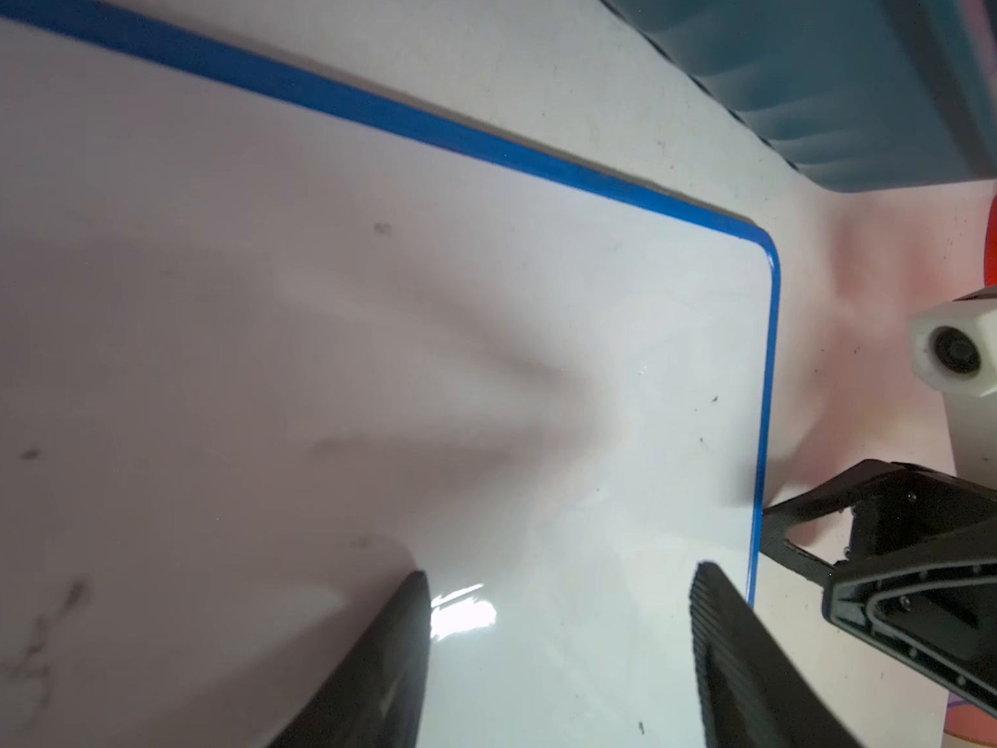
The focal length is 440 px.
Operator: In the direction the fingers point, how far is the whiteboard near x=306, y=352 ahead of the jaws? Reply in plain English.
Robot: The approach-axis offset between the TCP and the whiteboard near x=306, y=352 is 12 mm.
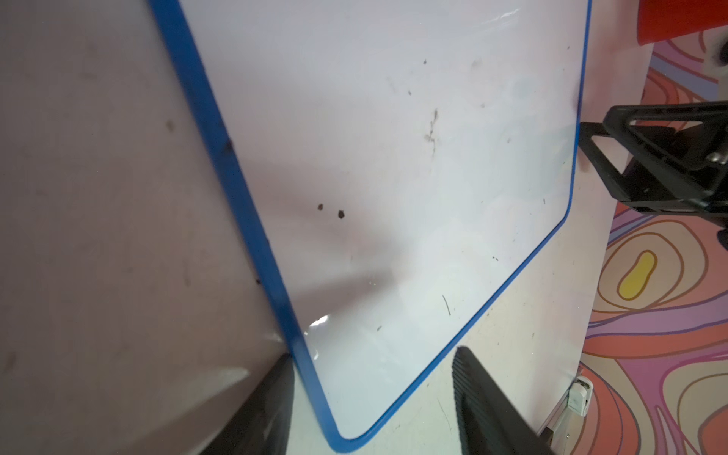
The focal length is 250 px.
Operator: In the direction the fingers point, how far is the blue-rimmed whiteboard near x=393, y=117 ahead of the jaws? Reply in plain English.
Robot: The approach-axis offset between the TCP and the blue-rimmed whiteboard near x=393, y=117 is 47 mm.
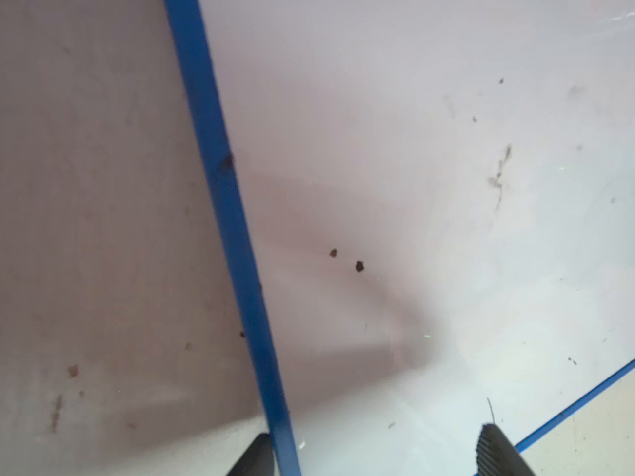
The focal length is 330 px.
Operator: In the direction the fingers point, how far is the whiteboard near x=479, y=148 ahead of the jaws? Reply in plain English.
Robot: The approach-axis offset between the TCP and the whiteboard near x=479, y=148 is 54 mm.
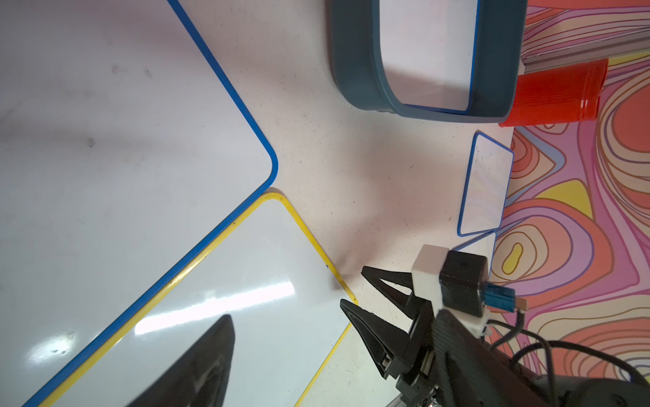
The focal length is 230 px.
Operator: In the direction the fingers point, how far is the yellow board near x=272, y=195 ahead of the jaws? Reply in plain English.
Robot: The approach-axis offset between the TCP and the yellow board near x=272, y=195 is 124 mm.
